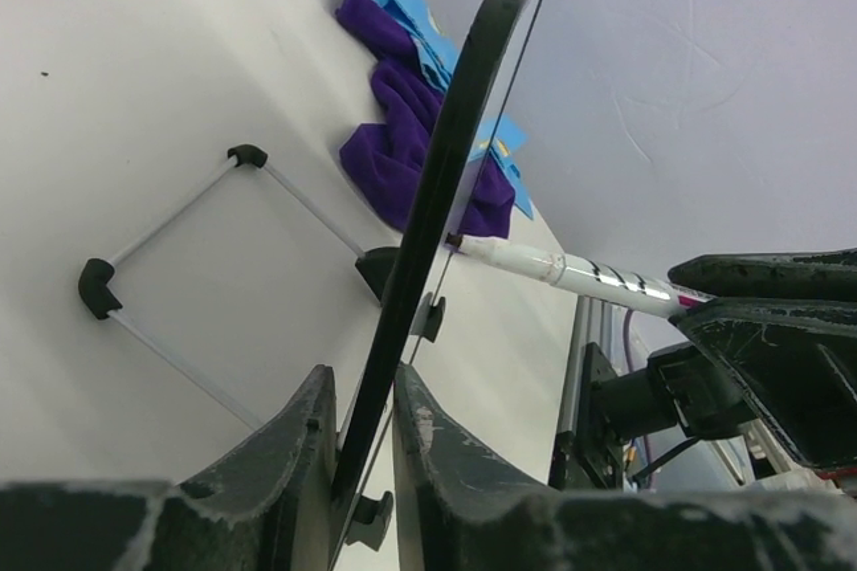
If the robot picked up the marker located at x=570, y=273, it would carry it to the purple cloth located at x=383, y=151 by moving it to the left in the frame.
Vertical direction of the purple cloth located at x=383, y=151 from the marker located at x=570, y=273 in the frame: up
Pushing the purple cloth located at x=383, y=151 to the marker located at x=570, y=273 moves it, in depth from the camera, closer
